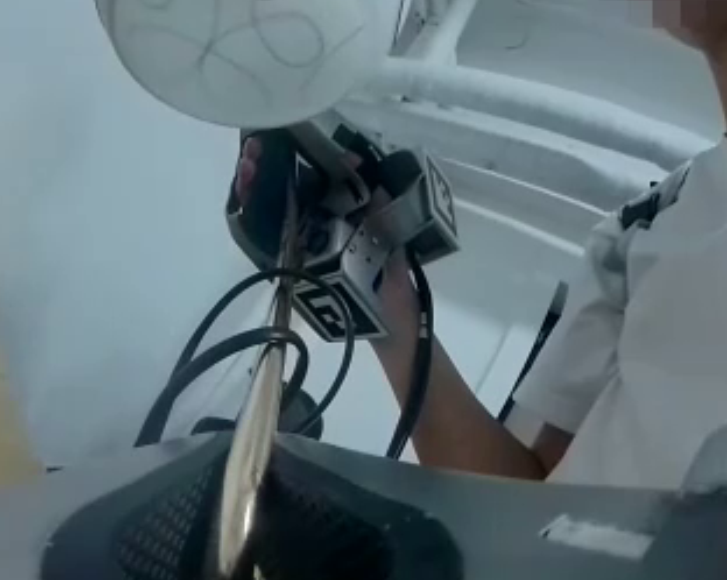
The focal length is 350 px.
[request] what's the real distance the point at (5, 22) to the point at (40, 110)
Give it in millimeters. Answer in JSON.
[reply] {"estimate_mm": 239}
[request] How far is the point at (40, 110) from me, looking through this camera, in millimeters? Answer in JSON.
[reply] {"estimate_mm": 527}
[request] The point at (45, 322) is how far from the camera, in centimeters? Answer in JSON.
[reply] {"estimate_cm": 76.6}
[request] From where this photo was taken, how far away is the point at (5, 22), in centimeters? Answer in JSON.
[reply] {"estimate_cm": 35.1}
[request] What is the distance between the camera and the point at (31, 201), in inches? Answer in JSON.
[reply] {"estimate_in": 23.7}
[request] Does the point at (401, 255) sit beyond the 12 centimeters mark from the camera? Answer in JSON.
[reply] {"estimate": true}
